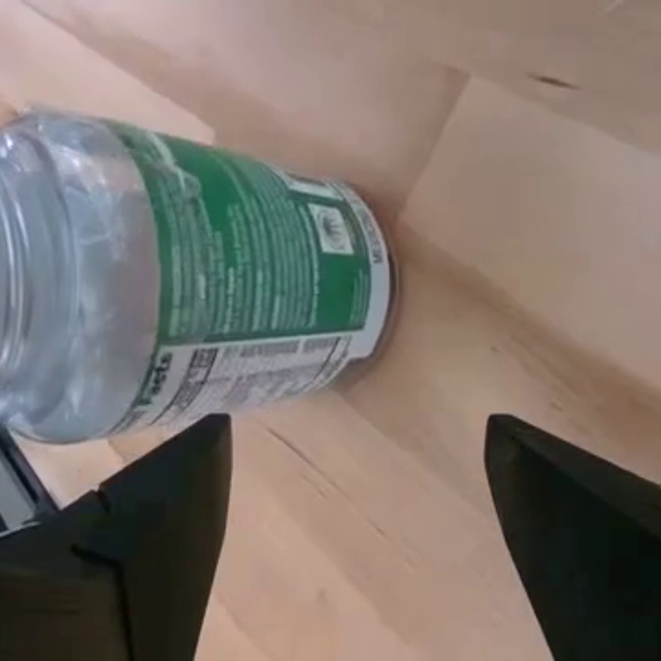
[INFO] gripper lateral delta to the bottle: 1.6 inches left
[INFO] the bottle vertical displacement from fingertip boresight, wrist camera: 1.2 inches up
